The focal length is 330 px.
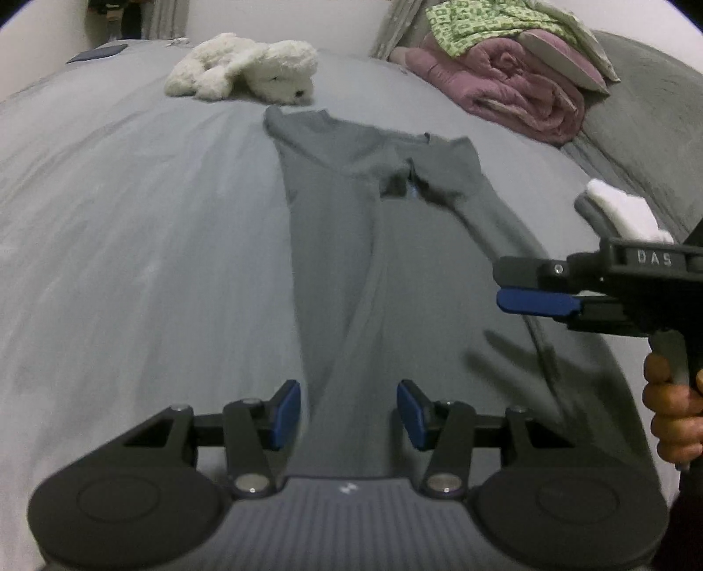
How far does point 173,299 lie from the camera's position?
0.181 m

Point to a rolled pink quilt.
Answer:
(505, 96)

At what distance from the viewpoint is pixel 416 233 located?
0.923ft

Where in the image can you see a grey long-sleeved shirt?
(351, 245)

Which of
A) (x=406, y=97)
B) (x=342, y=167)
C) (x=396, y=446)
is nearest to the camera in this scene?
(x=396, y=446)

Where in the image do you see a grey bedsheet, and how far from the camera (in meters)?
[131,219], 0.212 meters

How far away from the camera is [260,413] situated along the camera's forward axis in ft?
0.315

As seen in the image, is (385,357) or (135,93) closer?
(385,357)

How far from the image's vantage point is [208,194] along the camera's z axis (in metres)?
0.254

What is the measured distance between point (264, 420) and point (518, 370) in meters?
0.184

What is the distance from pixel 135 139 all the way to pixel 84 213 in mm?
155

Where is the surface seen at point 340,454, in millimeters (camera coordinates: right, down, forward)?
(-4, 68, 142)

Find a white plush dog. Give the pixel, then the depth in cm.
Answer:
(246, 68), 41.3 cm

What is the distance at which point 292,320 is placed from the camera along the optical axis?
0.642ft

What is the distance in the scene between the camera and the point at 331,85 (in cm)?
61.2

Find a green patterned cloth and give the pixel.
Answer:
[488, 22]

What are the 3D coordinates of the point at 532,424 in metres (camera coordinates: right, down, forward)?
(0.053, 0.033, 0.079)

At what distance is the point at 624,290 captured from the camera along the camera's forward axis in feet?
0.400

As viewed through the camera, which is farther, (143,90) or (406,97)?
(406,97)

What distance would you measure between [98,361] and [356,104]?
603mm

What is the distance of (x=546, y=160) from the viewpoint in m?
0.768

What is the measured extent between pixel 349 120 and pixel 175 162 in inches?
11.90
